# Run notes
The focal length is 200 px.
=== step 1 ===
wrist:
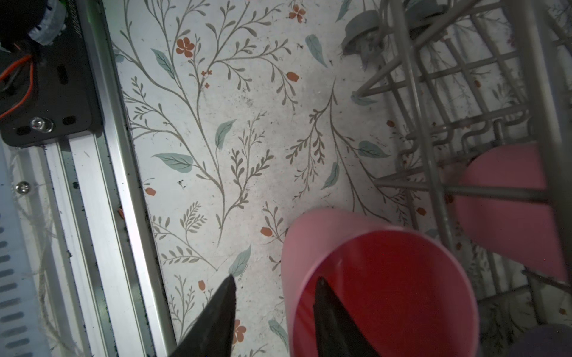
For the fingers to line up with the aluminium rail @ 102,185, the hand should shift 0.146 m left.
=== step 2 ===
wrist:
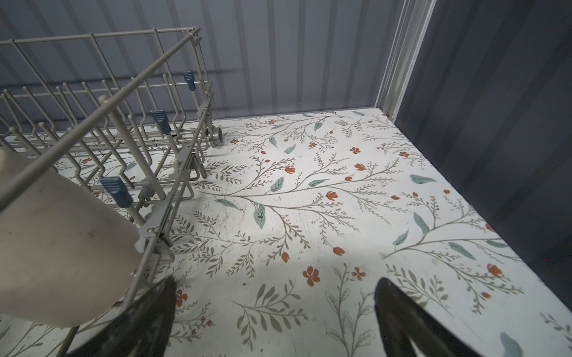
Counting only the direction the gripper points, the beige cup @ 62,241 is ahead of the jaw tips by 0.019 m.
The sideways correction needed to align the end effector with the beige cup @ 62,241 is 0.112 m left.
